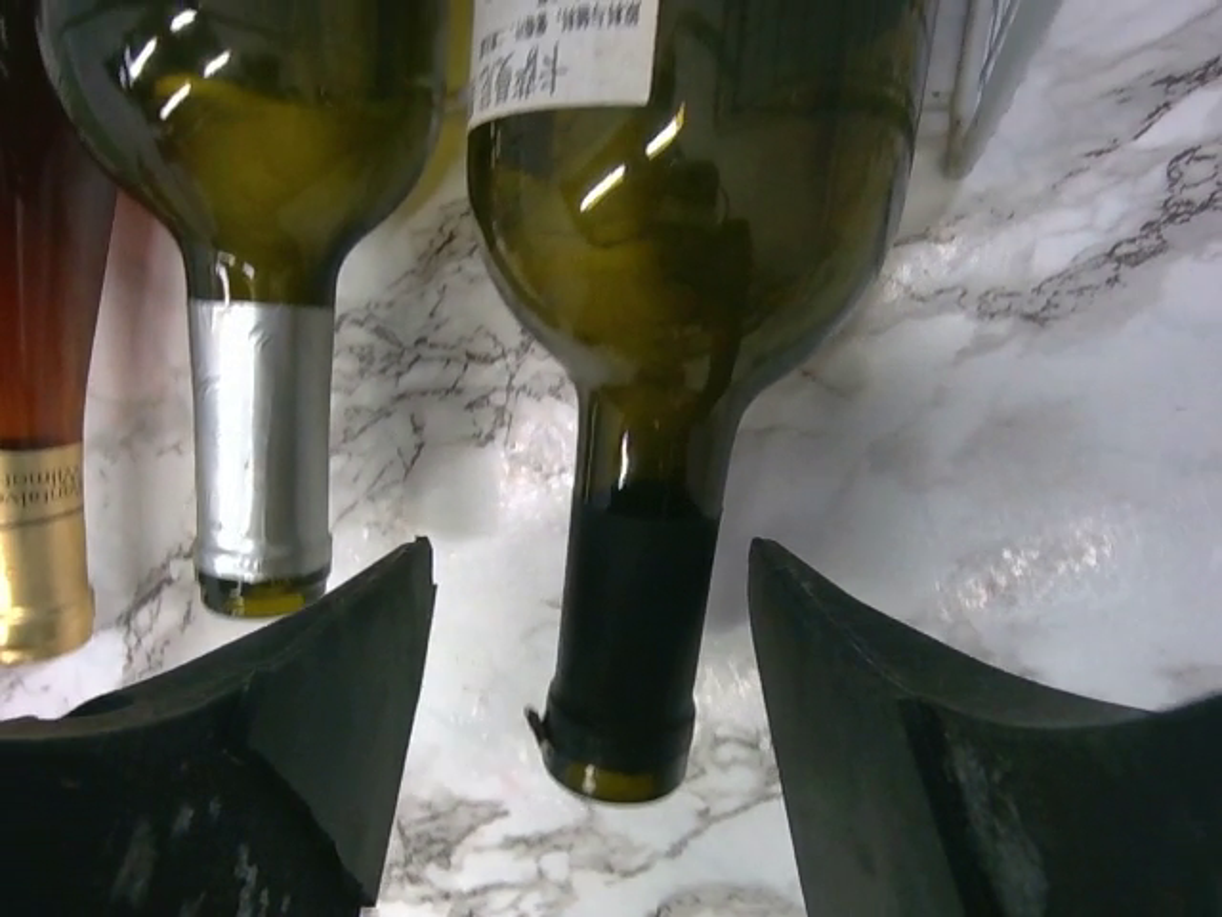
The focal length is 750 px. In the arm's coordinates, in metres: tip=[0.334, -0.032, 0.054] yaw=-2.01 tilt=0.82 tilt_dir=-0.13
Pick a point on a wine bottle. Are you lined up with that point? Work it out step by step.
Wine bottle: at (58, 199)
Spot straight below the gripper: (587, 562)
Gap right in the picture ≈ -0.138 m
Gap up in the picture ≈ 0.083 m
Picture right, in the arm's axes = (cos(yaw), sin(yaw)) = (cos(-2.01), sin(-2.01)) = (-0.425, -0.905)
Picture up, in the arm's axes = (-sin(yaw), cos(yaw)) = (0.905, -0.425)
Move = gap right · picture right + gap up · picture up = -0.138 · (-0.425, -0.905) + 0.083 · (0.905, -0.425) = (0.134, 0.090) m
Target = tip + move = (0.334, -0.032) + (0.134, 0.090) = (0.468, 0.058) m
Distance to move = √(0.134² + 0.090²) = 0.161 m
Lined up (within 0.02 m)? 0.161 ≥ 0.02, so no
